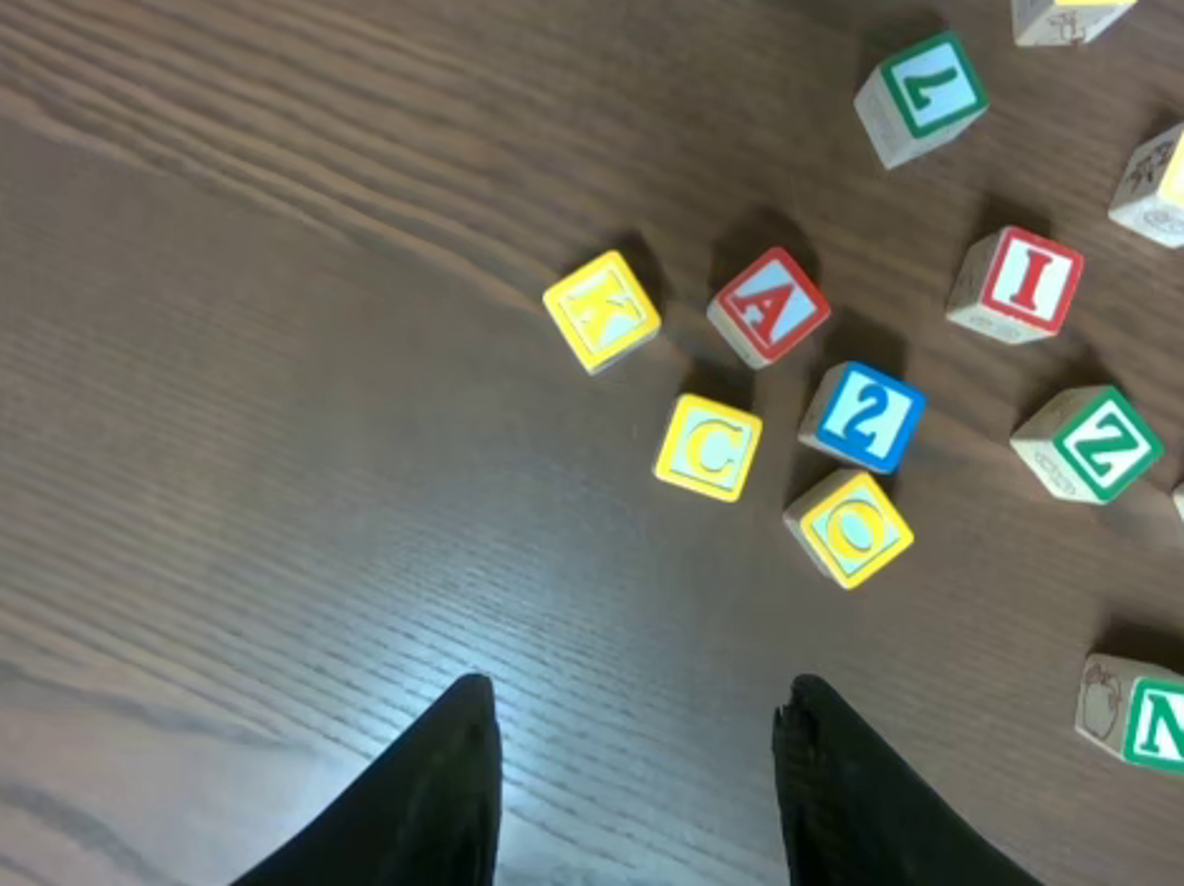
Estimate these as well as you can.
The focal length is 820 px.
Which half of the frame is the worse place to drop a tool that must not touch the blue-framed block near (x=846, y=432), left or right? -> right
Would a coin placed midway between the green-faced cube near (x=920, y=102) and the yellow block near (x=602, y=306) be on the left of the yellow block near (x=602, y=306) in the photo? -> no
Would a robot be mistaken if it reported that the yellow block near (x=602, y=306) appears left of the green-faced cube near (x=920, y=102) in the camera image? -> no
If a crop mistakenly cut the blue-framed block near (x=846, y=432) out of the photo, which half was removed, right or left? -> right
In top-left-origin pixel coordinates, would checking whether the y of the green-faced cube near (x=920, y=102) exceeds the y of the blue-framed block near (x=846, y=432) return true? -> no
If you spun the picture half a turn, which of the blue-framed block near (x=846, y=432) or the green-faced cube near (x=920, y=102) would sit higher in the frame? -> the blue-framed block
